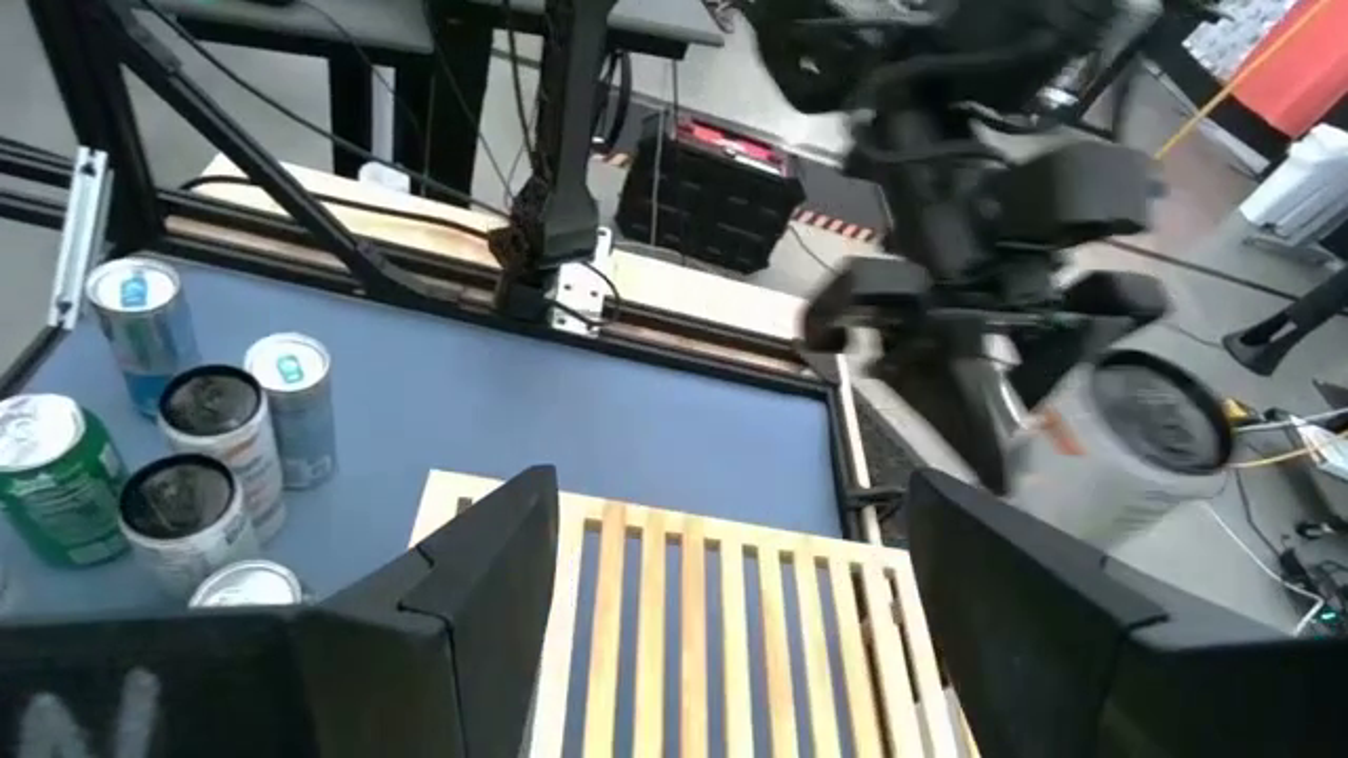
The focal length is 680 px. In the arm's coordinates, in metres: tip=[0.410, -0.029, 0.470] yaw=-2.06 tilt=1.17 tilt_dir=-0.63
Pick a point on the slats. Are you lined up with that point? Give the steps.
Slats: at (717, 613)
Where the gripper would land if it went straight down: below the picture
Error right in the picture ≈ 0.117 m
Error up in the picture ≈ 0.144 m
Picture right, in the arm's axes = (cos(yaw), sin(yaw)) = (cos(-2.06), sin(-2.06)) = (-0.470, -0.883)
Picture up, in the arm's axes = (-sin(yaw), cos(yaw)) = (0.883, -0.470)
Move = error right * picture right + error up * picture up = 0.117 * (-0.470, -0.883) + 0.144 * (0.883, -0.470) = (0.072, -0.171) m
New position = tip + move = (0.410, -0.029) + (0.072, -0.171) = (0.482, -0.200) m
Length of the move = sqrt(0.072^2 + (-0.171)^2) = 0.186 m
Lined up (within 0.02 m)? 0.186 >= 0.02, so no
